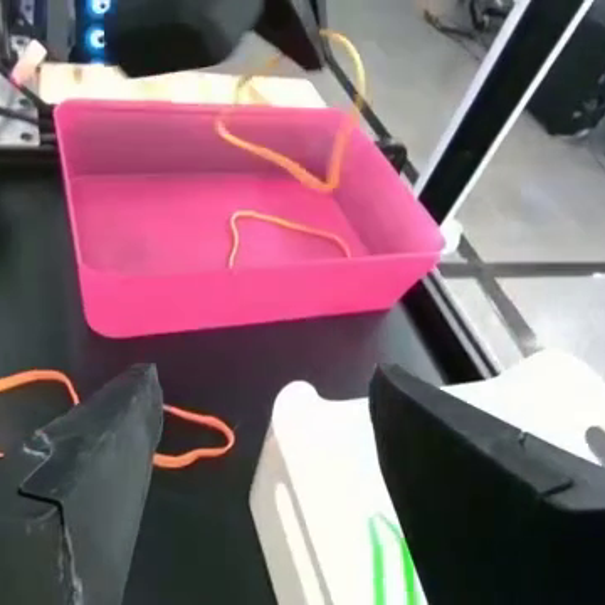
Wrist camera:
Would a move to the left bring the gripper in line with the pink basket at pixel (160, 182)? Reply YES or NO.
YES
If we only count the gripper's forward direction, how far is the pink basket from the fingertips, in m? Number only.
0.379
